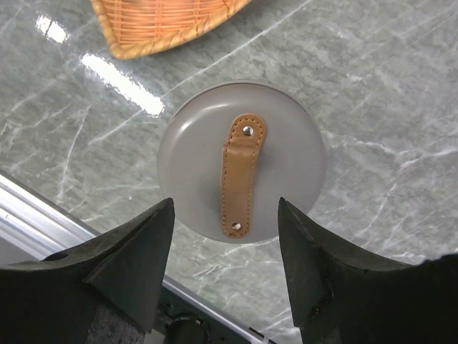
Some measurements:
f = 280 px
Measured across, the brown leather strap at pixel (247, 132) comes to 1.8cm.
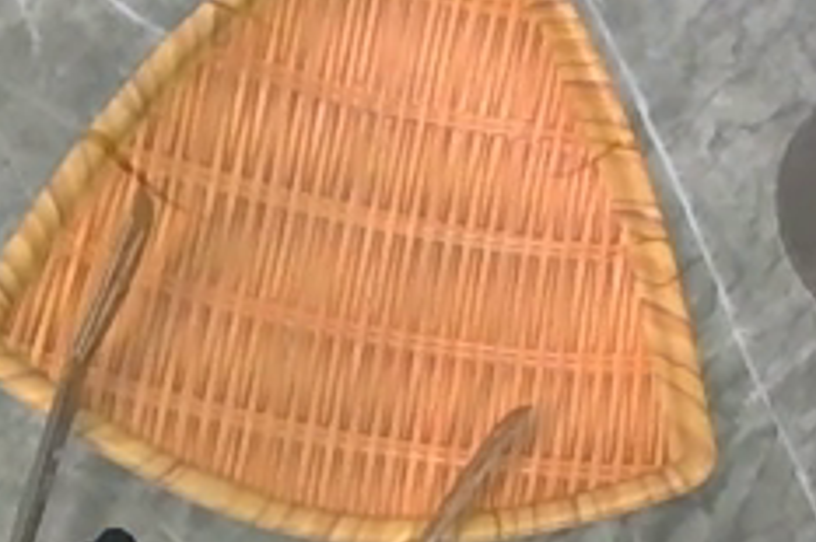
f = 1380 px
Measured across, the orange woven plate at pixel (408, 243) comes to 19.7cm.
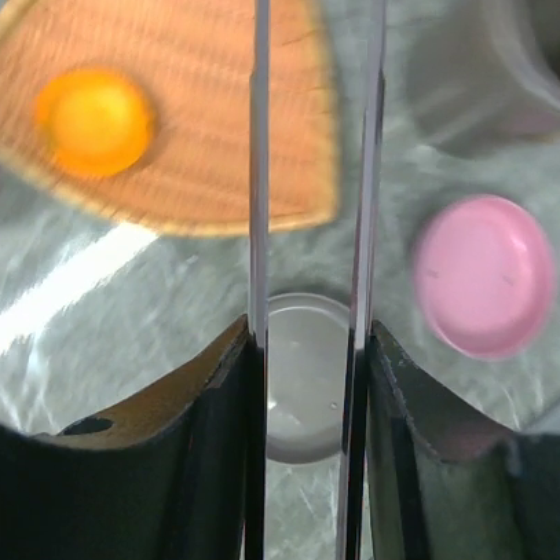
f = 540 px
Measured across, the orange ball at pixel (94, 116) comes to 6.1cm.
